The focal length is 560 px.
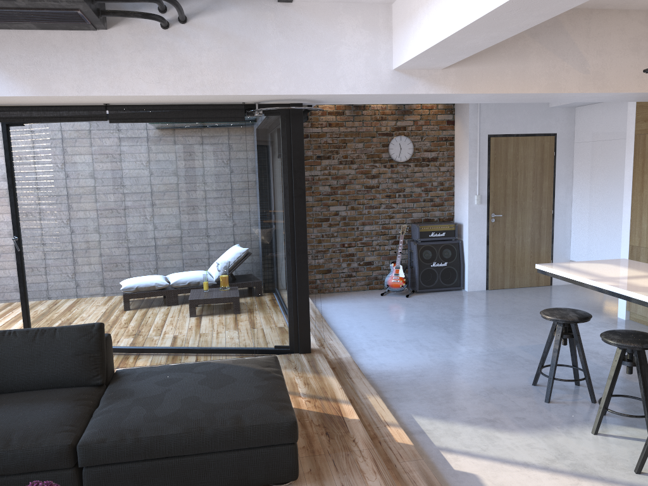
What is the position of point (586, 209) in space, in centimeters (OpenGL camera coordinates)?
(354, 57, -757)

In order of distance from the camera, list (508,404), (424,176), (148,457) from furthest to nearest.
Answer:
(424,176), (508,404), (148,457)

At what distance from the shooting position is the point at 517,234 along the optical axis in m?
7.77

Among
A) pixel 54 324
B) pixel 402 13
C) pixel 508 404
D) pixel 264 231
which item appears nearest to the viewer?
pixel 402 13

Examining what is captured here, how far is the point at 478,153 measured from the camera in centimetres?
750

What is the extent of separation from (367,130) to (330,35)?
3809mm

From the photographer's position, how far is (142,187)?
471 cm

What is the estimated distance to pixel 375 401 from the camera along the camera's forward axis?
3954 mm

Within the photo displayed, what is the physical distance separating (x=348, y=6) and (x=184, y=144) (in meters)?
1.71

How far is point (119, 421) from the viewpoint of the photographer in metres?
2.69

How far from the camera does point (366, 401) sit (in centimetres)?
396

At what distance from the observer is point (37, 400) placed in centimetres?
293

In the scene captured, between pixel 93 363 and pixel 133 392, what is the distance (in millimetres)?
337

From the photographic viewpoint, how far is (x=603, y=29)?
4262mm

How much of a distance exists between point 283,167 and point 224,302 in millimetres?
1246

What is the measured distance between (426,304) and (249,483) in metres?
4.73

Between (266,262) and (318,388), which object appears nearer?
(318,388)

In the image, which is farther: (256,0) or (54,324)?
(54,324)

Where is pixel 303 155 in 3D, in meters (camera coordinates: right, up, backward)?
(-0.16, 0.77, -4.49)

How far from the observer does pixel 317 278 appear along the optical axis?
7.83m

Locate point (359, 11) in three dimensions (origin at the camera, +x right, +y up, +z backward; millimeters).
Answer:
(250, 1680, -3918)

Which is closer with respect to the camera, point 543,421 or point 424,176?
point 543,421

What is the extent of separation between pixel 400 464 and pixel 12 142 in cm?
409
